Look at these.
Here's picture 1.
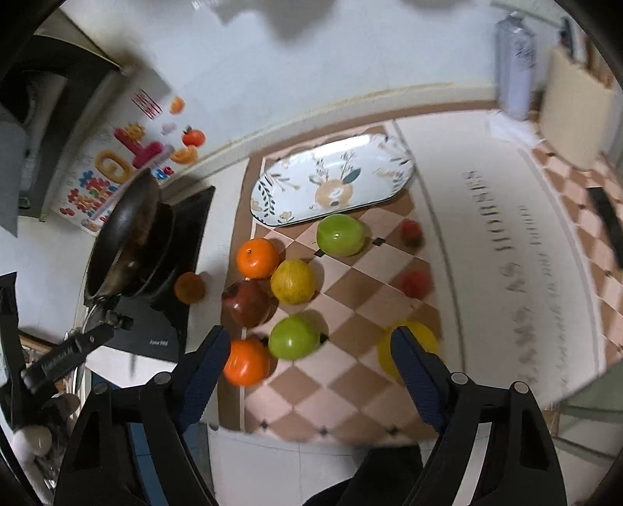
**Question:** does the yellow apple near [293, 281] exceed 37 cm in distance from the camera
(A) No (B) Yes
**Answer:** A

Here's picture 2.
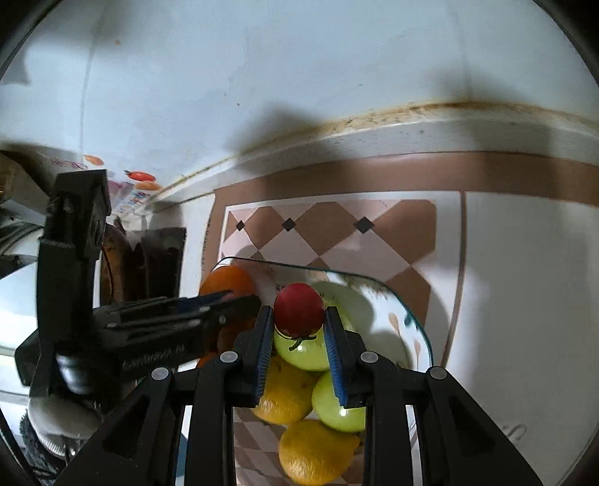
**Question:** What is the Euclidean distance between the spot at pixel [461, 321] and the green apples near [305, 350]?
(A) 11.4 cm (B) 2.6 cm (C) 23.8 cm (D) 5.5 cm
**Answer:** A

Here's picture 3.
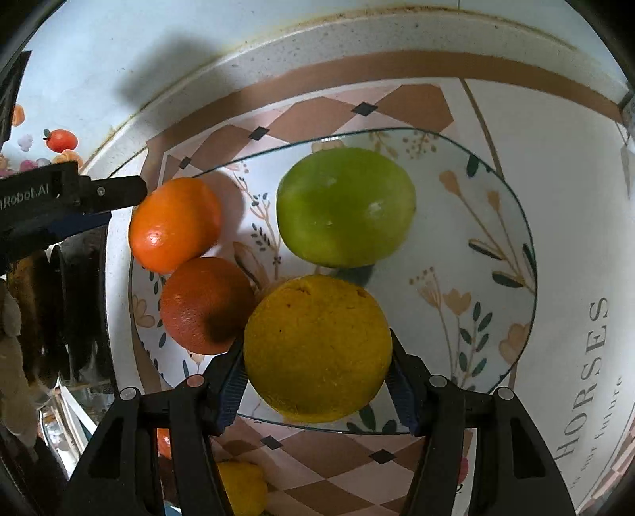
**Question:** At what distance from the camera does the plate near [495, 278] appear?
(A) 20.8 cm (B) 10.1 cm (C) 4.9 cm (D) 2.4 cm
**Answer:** B

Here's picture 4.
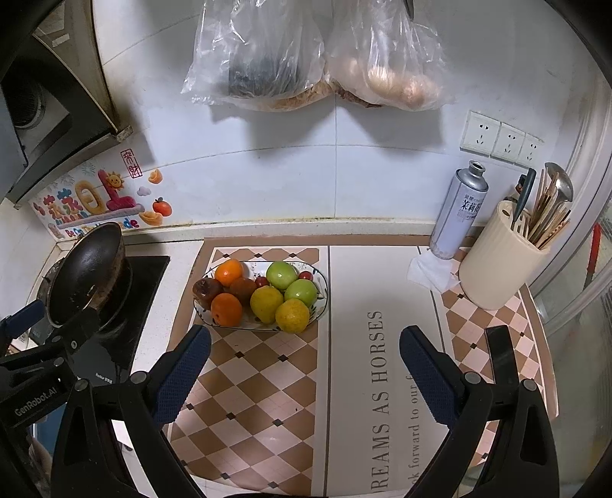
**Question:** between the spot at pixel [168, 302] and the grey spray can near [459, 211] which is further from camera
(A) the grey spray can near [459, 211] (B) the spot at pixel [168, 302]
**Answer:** B

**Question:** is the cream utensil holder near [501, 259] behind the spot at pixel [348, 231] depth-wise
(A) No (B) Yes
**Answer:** A

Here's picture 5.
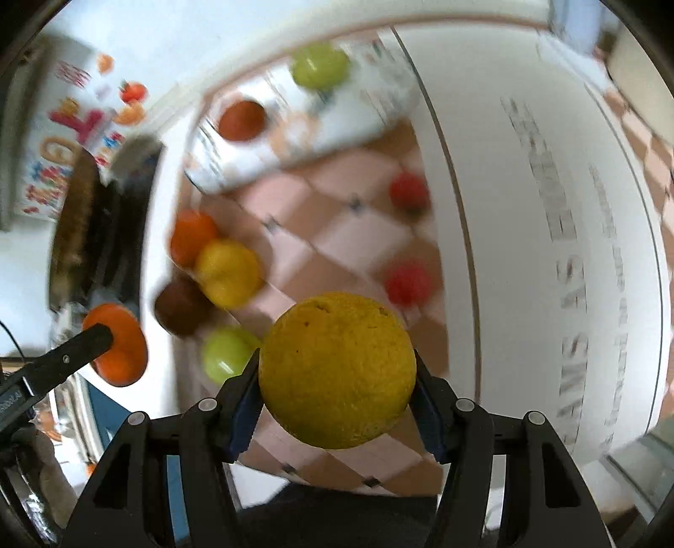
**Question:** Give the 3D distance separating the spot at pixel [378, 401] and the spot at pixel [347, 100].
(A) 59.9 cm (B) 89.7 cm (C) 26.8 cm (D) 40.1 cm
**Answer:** C

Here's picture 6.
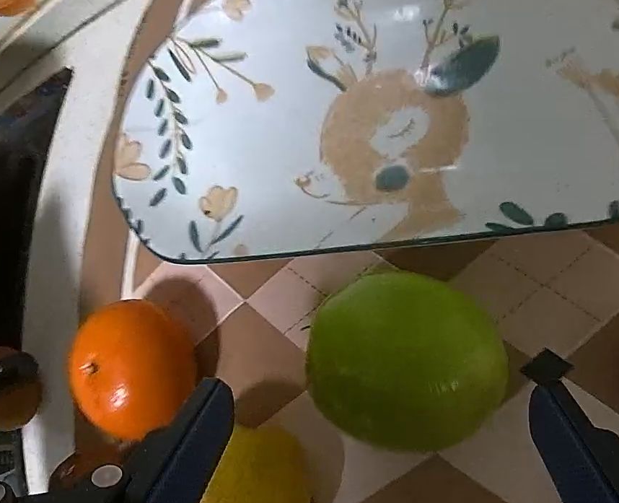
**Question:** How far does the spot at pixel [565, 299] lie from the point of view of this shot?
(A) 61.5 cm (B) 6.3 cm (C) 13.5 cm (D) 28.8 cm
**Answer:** C

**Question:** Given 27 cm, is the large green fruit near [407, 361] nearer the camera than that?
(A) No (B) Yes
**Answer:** B

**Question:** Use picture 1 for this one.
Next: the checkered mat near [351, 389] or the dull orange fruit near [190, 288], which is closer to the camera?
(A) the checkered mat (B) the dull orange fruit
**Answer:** A

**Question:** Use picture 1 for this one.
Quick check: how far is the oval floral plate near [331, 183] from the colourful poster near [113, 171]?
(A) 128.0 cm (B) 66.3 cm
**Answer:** B

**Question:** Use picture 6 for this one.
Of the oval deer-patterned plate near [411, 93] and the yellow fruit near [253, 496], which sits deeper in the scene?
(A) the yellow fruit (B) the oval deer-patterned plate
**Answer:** B

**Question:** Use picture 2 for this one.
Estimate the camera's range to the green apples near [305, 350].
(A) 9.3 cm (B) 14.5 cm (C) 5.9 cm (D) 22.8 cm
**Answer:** B

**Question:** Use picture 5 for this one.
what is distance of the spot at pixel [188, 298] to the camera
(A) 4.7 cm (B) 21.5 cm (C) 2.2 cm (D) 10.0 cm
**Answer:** B

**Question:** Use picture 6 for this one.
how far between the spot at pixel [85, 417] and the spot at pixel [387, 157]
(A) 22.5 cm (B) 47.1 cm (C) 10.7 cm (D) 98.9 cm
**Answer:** A

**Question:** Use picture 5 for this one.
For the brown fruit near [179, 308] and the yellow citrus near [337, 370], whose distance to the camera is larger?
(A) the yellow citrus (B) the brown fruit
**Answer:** B

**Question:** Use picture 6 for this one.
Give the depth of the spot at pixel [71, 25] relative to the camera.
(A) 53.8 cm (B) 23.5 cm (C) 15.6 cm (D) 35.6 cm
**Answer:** D

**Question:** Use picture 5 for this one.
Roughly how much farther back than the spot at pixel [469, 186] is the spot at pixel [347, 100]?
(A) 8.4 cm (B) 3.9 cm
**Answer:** B

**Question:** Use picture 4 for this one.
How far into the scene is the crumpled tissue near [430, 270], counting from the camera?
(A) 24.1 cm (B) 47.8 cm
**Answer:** B

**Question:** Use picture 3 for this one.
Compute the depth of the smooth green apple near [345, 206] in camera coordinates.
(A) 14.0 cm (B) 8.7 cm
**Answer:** B

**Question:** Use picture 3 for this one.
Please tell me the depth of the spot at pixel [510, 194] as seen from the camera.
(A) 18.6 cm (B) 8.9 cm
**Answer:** B

